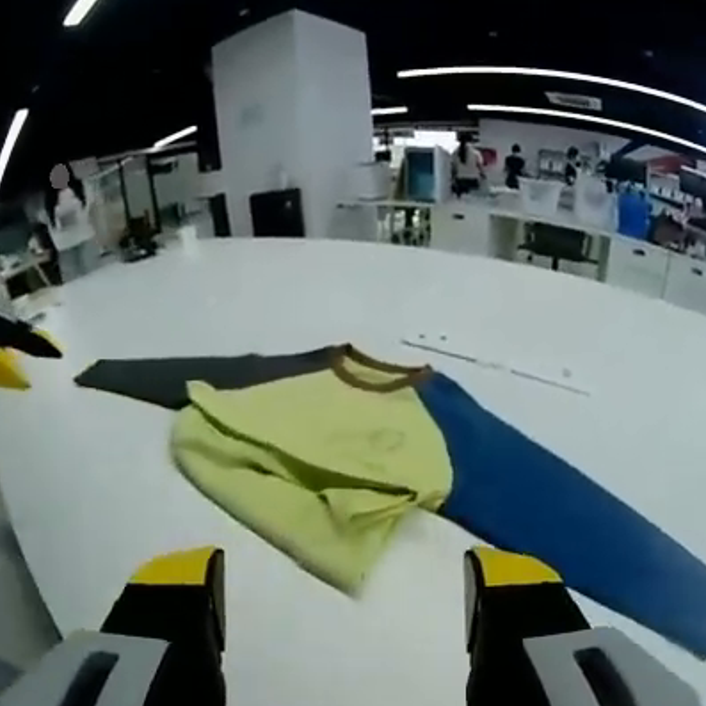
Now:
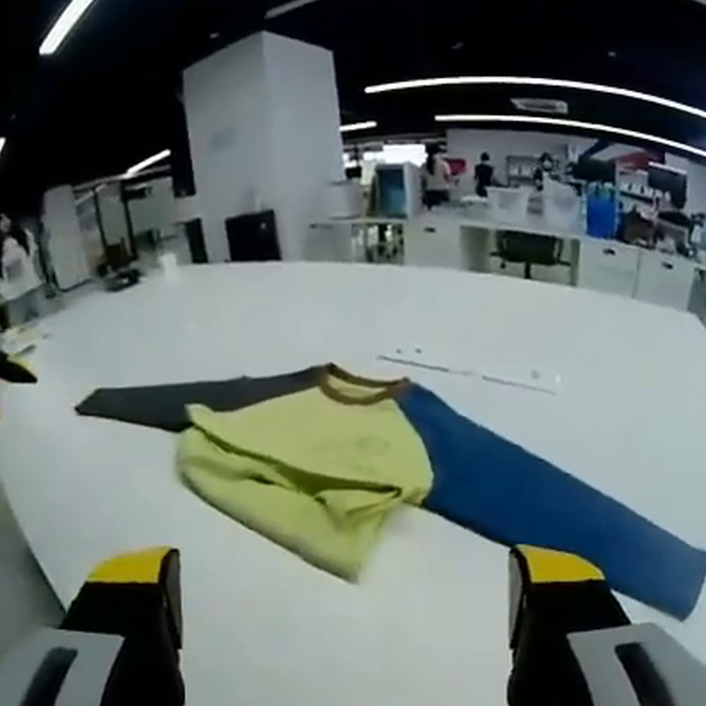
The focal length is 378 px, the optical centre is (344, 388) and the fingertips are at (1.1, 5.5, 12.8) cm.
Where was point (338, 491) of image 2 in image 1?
[344, 490]
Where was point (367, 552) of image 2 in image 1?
[372, 561]
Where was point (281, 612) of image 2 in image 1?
[268, 623]
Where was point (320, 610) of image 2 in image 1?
[313, 625]
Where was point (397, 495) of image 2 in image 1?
[411, 498]
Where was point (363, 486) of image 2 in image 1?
[373, 486]
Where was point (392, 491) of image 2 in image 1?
[405, 494]
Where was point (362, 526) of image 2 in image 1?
[369, 533]
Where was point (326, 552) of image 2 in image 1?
[324, 558]
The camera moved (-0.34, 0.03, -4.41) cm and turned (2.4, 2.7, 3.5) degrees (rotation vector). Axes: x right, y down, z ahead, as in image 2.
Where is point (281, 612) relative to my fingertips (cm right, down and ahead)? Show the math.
Match in image 1: (268, 623)
Lens distortion: too large to triangulate
Depth by eye ≈ 26.5 cm
Right of the camera ≈ -5.1 cm
Down from the camera ≈ 18.2 cm
From the fingertips = (right, down, depth) − fingertips = (-5.1, 18.2, 26.5) − (1.1, 5.5, 12.8) = (-6.2, 12.7, 13.7) cm
Would closing now pinch that exact spot? no
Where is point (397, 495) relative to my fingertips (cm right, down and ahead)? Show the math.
Match in image 1: (411, 498)
Lens distortion: small
Without the rotation = (411, 498) rotated by (-2.4, -2.7, -3.5) degrees = (401, 511)
Disparity in y = 511 − 495 = 16 px
Pixels from centre = 511 − 388 = 123 px
Depth = (focal length × move down − pixels from centre × move ahead) ÷ disparity = (378 × 0.03 − 123 × (-4.41)) ÷ 16 = (11.34 − (-542.43)) ÷ 16 = 553.77 ÷ 16 = 34.6 cm
Right of the camera ≈ 5.0 cm
Down from the camera ≈ 10.1 cm
From the fingertips = (right, down, depth) − fingertips = (5.0, 10.1, 34.6) − (1.1, 5.5, 12.8) = (3.9, 4.6, 21.8) cm
Would closing now pinch that exact spot? no
